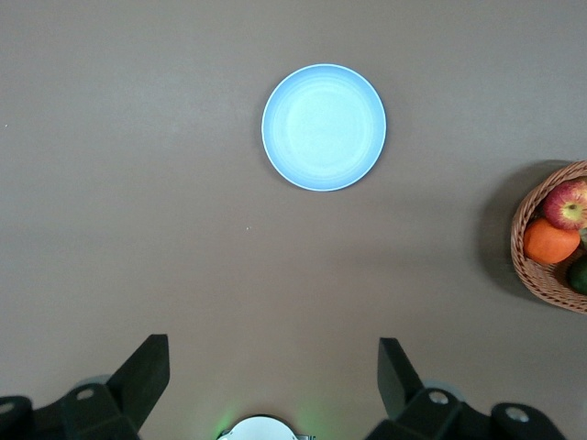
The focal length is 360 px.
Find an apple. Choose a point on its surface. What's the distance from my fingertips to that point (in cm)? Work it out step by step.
Where the fingertips would meet: pixel (274, 358), depth ≈ 16.4 cm
Apple: pixel (565, 202), depth ≈ 50.7 cm
Forward = object depth − fingertip depth = 50.7 − 16.4 = 34.3 cm
Right of the fingertips ≈ 39.8 cm
Down from the fingertips ≈ -9.4 cm
Distance = √(forward² + right² + down²) = √(34.3² + 39.8² + (-9.4)²) = 53.4 cm
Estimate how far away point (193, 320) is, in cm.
67.4
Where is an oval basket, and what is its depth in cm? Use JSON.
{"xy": [545, 281], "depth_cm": 60.2}
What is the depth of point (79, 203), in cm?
63.5
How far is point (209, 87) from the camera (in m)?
0.585
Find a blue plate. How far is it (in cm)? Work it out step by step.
Position in the image: (323, 127)
Edges: (323, 64), (323, 191)
Span in the image = 191 − 64 = 127 px
True span ≈ 19.8 cm
Distance = focal length × true span ÷ span in the image = 360 × 19.8 ÷ 127 = 56.1 cm
